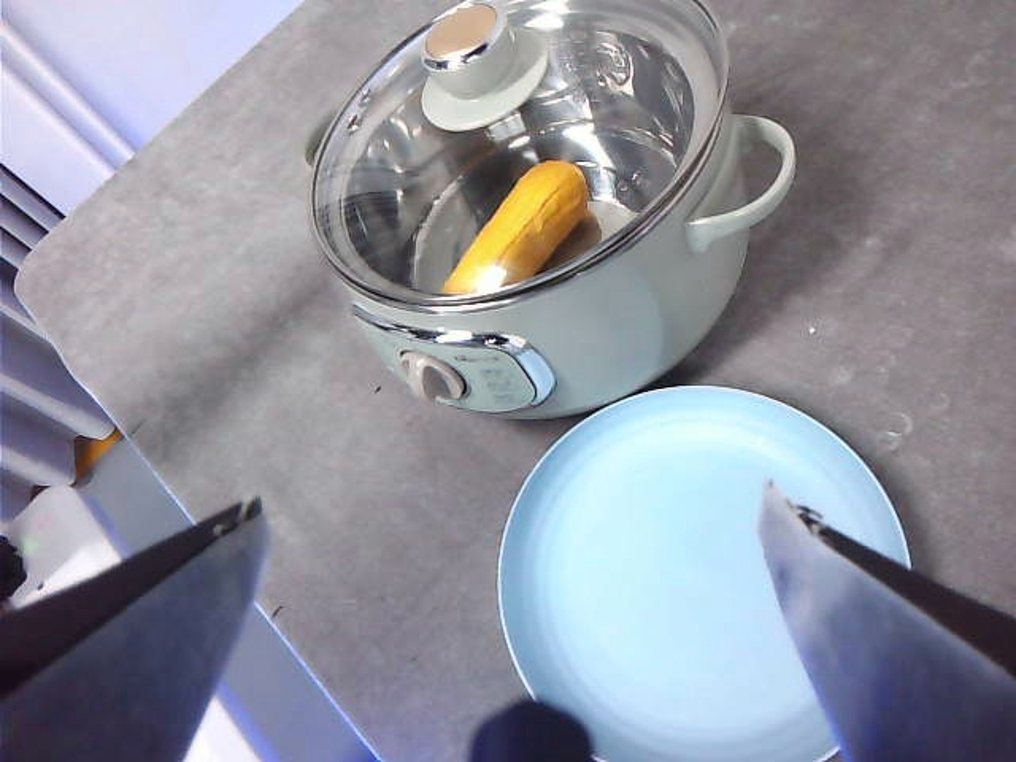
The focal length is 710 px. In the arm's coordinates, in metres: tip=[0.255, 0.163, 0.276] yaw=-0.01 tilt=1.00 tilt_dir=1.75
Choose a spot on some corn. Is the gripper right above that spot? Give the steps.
Corn: at (519, 229)
Where the gripper would land: (666, 736)
Gap right in the picture: about -0.048 m
Gap up in the picture: about 0.259 m
Picture right, in the arm's axes = (cos(yaw), sin(yaw)) = (cos(-0.01), sin(-0.01)) = (1.000, -0.010)
Picture up, in the arm's axes = (-sin(yaw), cos(yaw)) = (0.010, 1.000)
Move = gap right * picture right + gap up * picture up = -0.048 * (1.000, -0.010) + 0.259 * (0.010, 1.000) = (-0.045, 0.259) m
New position = tip + move = (0.255, 0.163) + (-0.045, 0.259) = (0.210, 0.422) m
Length of the move = sqrt((-0.045)^2 + 0.259^2) = 0.263 m
Lined up (within 0.02 m)? 0.263 >= 0.02, so no
